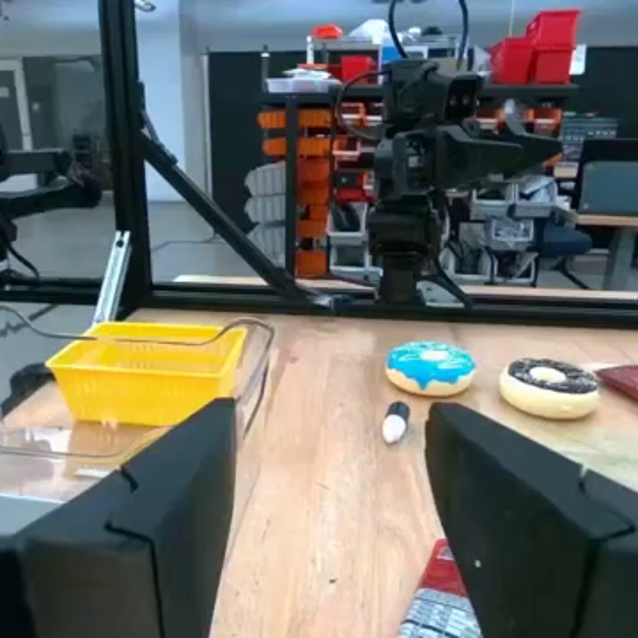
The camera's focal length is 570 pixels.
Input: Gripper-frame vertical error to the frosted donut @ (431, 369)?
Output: It's 17.5 centimetres down in the gripper's frame.
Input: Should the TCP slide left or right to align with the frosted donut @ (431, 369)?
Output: The frosted donut @ (431, 369)? right.
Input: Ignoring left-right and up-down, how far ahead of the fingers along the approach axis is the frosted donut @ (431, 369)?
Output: Approximately 38.9 centimetres.
